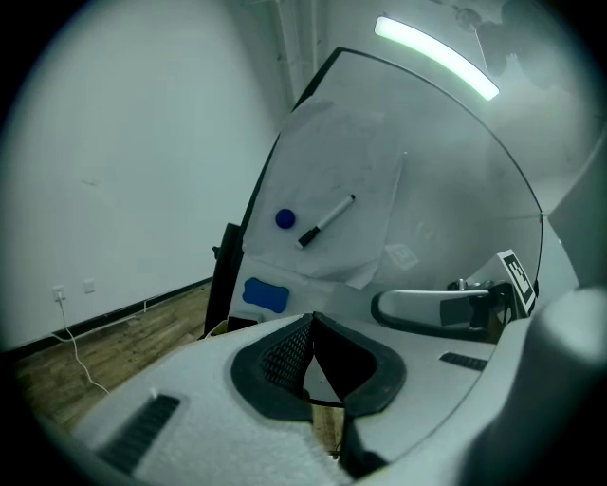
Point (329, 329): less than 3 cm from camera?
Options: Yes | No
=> No
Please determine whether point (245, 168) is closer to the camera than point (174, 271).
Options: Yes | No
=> No
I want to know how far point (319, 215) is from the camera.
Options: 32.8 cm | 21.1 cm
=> 21.1 cm
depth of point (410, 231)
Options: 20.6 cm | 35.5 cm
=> 20.6 cm
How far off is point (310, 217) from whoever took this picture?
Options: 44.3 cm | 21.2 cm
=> 21.2 cm
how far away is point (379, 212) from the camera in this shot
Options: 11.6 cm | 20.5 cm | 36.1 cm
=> 20.5 cm
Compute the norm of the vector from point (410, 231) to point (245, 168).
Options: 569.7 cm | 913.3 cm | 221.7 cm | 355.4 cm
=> 221.7 cm
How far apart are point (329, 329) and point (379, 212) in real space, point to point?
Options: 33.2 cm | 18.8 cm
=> 18.8 cm
